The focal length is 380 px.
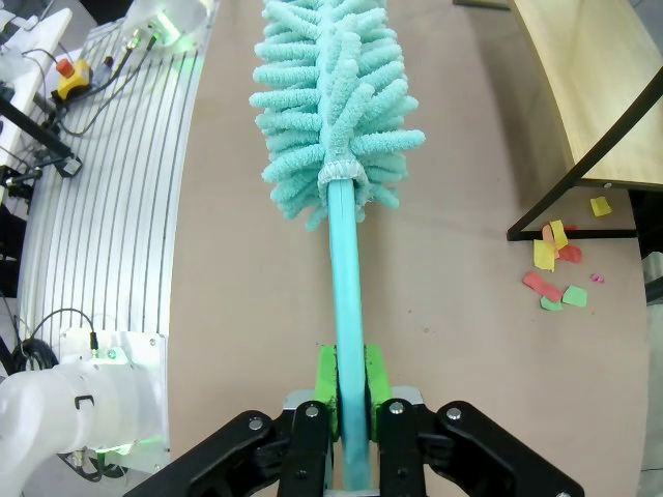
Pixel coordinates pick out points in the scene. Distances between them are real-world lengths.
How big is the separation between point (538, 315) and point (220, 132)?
1.484 ft

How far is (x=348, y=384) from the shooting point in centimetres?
12.7

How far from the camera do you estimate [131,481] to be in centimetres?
53.5

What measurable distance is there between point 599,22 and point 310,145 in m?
0.39

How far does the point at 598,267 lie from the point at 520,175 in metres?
0.15

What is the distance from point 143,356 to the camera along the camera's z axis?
54.4 centimetres

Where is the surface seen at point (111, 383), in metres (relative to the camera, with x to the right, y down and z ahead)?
(-0.315, 0.183, 0.453)

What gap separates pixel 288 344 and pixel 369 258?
0.13m

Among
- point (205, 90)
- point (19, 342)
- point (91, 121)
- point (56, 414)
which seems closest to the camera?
point (56, 414)

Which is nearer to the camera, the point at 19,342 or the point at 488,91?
the point at 488,91

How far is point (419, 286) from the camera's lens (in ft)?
1.28

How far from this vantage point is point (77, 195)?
639mm

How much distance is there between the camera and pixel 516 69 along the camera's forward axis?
1.450ft

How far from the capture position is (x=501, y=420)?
0.35 metres

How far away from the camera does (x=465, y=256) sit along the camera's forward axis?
1.288 feet

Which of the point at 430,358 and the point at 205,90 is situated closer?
the point at 430,358

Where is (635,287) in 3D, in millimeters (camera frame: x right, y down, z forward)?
(385, 39, 358)

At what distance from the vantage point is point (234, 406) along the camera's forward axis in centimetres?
38.3

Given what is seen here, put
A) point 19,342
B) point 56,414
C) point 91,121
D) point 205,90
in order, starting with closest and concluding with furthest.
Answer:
point 56,414 < point 205,90 < point 19,342 < point 91,121

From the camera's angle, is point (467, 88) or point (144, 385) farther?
point (144, 385)

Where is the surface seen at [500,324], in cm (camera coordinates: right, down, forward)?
(18.5, 7.4, 37.2)

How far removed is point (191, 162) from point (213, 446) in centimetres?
43.8

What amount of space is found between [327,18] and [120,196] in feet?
2.03
